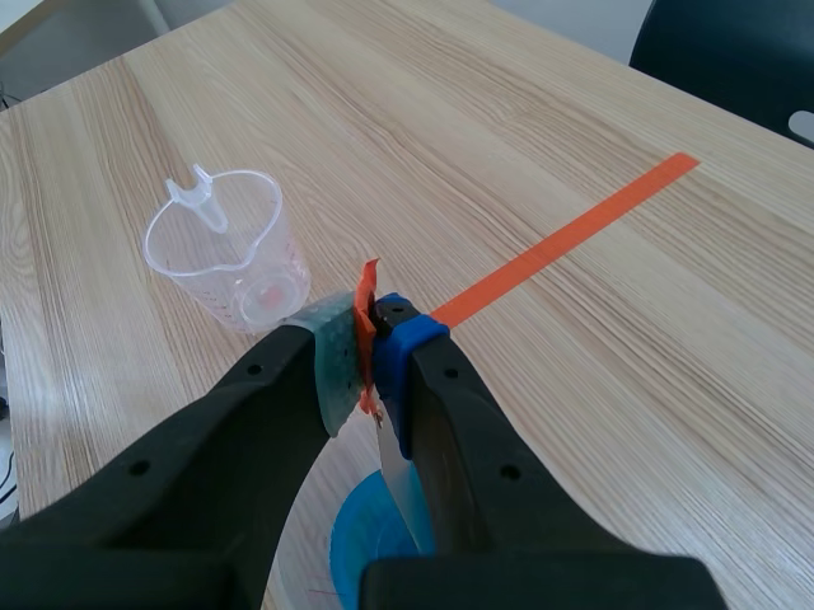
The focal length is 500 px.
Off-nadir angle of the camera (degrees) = 37 deg
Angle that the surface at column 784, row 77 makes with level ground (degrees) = 67 deg
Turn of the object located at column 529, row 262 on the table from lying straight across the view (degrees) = 32 deg
